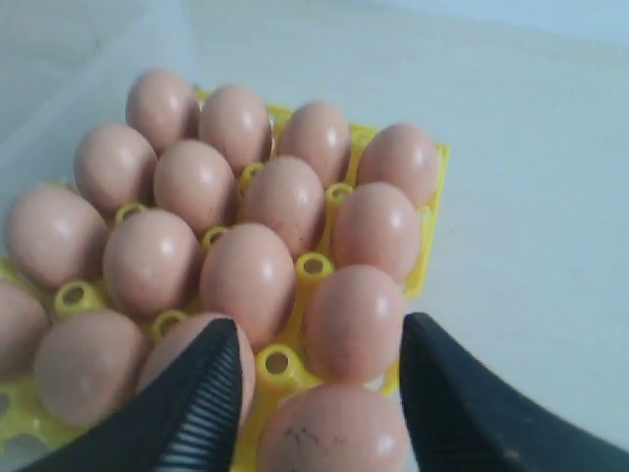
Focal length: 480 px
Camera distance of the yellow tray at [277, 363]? About 197 mm from the camera.
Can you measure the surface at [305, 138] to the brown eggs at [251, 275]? Straight line: 90 mm.
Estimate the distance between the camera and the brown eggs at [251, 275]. I'd estimate 193 mm.
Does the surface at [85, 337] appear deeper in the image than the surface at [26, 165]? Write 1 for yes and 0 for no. 0
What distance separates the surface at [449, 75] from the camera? Its depth is about 410 mm.
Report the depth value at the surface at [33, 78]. The surface at [33, 78] sits about 389 mm away.
